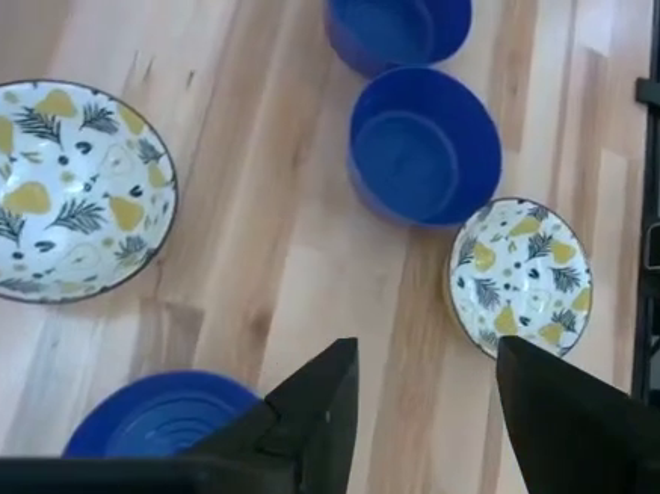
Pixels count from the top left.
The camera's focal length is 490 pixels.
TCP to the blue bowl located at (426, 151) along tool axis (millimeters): 316
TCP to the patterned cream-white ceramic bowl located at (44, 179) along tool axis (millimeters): 199
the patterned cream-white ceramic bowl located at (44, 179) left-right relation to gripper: left
